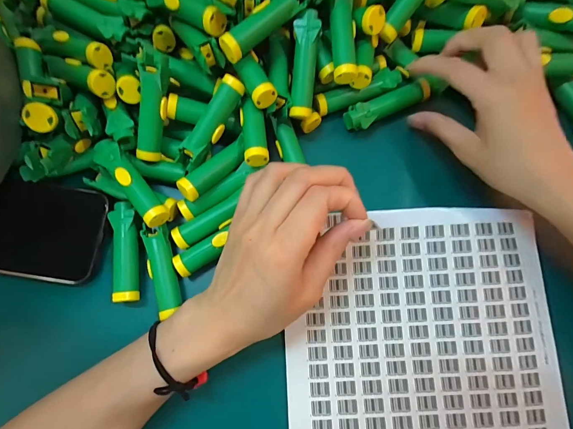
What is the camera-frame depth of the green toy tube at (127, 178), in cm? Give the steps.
Edge pixels: (98, 142), (161, 224)
Real size across the view ≈ 8.4 cm
Apparent size = √((161 - 98)² + (224 - 142)²) = 103 px
Focal length ≈ 320 px
Depth = focal length · real size / apparent size = 320 · 8.4 / 103 = 26.1 cm
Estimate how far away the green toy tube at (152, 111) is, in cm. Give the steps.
Edge pixels: (153, 47), (150, 162)
Real size across the view ≈ 9.2 cm
Apparent size = √((153 - 150)² + (162 - 47)²) = 115 px
Depth = focal length · real size / apparent size = 320 · 9.2 / 115 = 25.6 cm
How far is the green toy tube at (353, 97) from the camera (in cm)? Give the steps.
Edge pixels: (316, 107), (401, 74)
Real size across the view ≈ 8.4 cm
Apparent size = √((401 - 316)² + (107 - 74)²) = 91 px
Depth = focal length · real size / apparent size = 320 · 8.4 / 91 = 29.5 cm
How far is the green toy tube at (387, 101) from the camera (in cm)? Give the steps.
Edge pixels: (344, 125), (428, 84)
Real size across the view ≈ 8.4 cm
Apparent size = √((428 - 344)² + (125 - 84)²) = 93 px
Depth = focal length · real size / apparent size = 320 · 8.4 / 93 = 28.9 cm
